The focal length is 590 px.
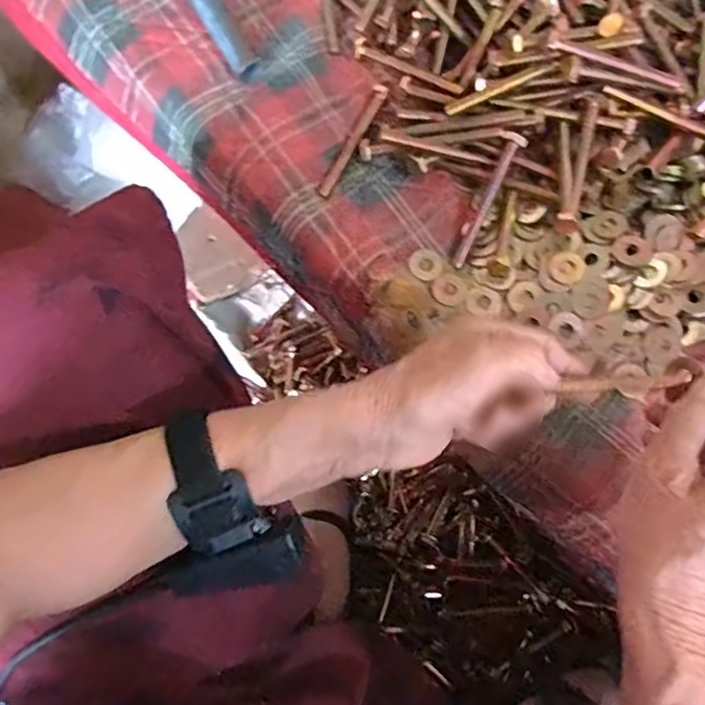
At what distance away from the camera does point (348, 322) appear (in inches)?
17.58

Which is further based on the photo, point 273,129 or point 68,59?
point 68,59

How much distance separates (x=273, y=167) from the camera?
1.452 ft

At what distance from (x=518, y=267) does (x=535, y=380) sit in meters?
0.147

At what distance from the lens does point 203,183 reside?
1.608ft

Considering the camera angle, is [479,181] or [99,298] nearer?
[99,298]

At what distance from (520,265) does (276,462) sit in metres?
0.236

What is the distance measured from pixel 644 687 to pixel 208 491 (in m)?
0.217

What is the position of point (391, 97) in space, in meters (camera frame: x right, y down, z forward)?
(0.032, -0.202, 0.463)

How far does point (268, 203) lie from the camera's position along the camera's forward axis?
44.1 centimetres

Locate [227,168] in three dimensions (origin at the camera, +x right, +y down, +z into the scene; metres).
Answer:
(-0.093, -0.140, 0.455)

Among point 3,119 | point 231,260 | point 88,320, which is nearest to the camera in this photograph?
point 88,320

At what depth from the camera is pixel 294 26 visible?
49.1 centimetres

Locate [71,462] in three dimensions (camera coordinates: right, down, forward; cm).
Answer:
(-13.0, 5.1, 28.8)

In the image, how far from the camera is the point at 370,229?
427 millimetres

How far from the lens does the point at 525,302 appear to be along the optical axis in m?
0.406

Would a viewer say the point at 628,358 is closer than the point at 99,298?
No

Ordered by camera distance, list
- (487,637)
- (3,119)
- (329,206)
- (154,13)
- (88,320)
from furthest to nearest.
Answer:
(3,119)
(487,637)
(154,13)
(329,206)
(88,320)

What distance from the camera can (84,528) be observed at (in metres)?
0.270

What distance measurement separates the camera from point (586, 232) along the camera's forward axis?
0.413m

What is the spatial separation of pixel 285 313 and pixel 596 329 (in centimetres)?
55.7

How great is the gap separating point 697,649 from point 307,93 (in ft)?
1.450

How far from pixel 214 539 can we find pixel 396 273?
0.691 feet
